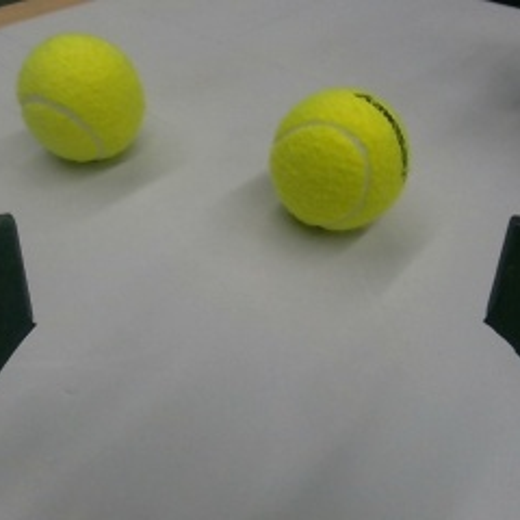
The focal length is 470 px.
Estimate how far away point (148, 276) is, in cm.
21.4
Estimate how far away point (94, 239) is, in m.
0.229
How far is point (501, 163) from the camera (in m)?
0.289
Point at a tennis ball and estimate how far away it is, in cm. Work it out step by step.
Location: (339, 150)
Edge pixels: (339, 89), (339, 230)
Apparent size = 230 − 89 = 141 px
True size ≈ 6.3 cm
Distance from the camera = focal length × true size ÷ apparent size = 470 × 6.3 ÷ 141 = 21.0 cm
